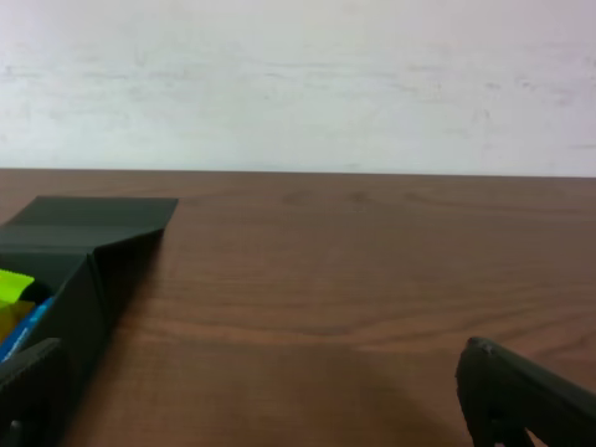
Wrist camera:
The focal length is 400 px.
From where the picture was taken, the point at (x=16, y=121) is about 57.9 cm away.
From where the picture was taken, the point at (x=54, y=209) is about 49.1 cm away.
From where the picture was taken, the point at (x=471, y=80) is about 56.4 cm away.
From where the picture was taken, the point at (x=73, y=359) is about 25.6 cm away.
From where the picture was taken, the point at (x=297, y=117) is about 58.4 cm away.
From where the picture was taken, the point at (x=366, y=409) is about 27.5 cm away.
